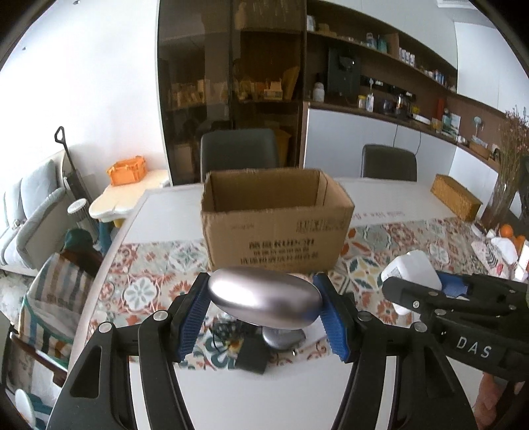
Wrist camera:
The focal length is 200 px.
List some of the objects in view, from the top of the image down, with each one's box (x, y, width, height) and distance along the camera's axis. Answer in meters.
1. dark gray chair: [200, 129, 79, 53]; 0.949 m
2. dark gray chair: [361, 144, 56, 38]; 0.752 m
3. orange plastic basket: [107, 156, 40, 30]; 1.240 m
4. cardboard box: [201, 168, 153, 105]; 0.287 m

